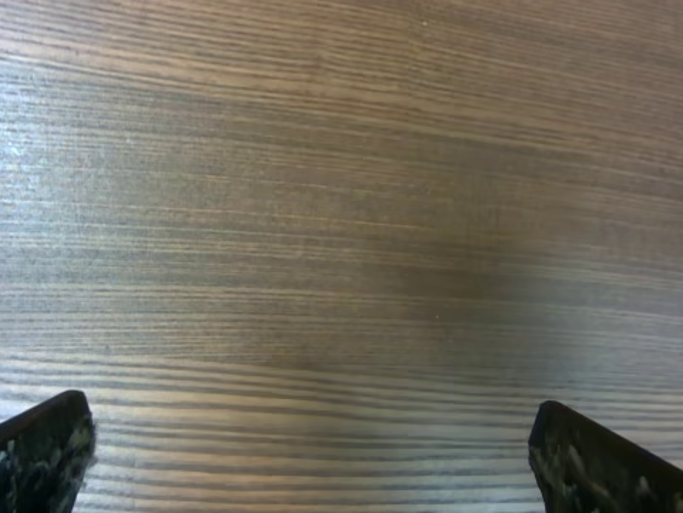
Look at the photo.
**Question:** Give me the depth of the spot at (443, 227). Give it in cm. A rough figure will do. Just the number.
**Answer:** 23

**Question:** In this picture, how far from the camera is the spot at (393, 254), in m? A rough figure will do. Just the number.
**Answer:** 0.23

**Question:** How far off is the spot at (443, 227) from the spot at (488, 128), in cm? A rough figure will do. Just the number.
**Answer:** 5

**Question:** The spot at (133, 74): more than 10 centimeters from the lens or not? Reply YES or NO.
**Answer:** YES.

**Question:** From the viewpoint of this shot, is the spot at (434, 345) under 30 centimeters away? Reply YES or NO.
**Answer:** YES.

